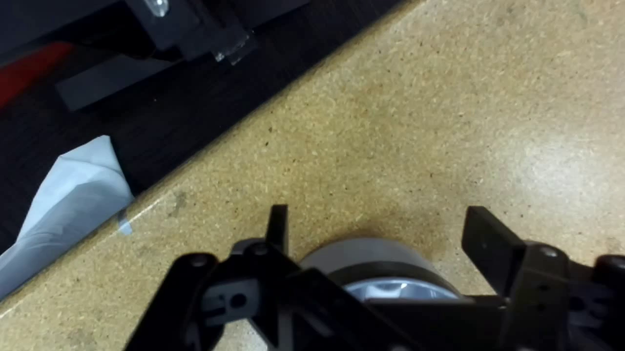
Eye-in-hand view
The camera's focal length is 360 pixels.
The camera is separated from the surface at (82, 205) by 31.1 inches.
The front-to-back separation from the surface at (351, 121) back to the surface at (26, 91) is 27.1 inches.
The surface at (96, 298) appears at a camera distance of 9.5 inches.
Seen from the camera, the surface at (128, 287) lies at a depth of 9.4 inches.
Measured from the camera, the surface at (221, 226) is 9.2 inches away.
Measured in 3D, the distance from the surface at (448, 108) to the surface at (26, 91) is 42.4 inches.
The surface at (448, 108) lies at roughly 8.9 inches from the camera.
